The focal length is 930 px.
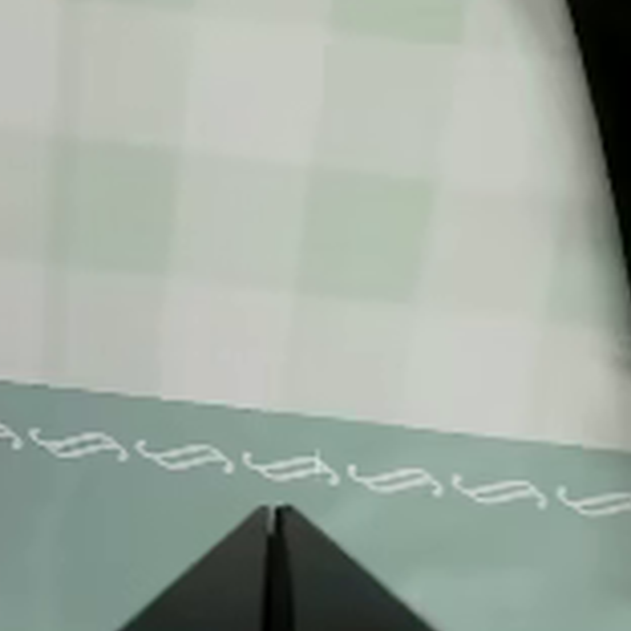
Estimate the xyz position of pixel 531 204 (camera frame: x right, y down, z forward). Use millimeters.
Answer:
(68, -35, 297)

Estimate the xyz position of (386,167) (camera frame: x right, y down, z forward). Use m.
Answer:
(0.022, -0.046, 0.293)

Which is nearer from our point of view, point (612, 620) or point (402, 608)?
point (402, 608)

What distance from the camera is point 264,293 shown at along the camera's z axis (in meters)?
0.300

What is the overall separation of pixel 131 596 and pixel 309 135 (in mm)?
170

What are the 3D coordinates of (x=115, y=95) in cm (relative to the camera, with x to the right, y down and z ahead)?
(-6.1, -6.8, 28.4)

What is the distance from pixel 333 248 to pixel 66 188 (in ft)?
0.284

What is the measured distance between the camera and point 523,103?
0.954ft

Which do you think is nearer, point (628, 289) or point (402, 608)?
point (402, 608)

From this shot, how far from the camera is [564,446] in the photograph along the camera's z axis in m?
0.314

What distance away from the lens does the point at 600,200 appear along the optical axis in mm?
297

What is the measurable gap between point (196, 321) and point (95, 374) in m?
0.038

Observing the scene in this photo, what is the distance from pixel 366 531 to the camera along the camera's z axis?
1.047ft

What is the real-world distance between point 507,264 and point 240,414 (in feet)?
0.327

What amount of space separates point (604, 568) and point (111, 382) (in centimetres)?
18.2

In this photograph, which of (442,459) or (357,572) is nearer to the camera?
(357,572)

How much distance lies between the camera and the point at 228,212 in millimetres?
294

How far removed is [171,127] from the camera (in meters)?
0.287

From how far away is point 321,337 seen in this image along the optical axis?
30.4cm

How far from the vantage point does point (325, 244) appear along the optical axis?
0.976 feet

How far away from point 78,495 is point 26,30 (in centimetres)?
15.1
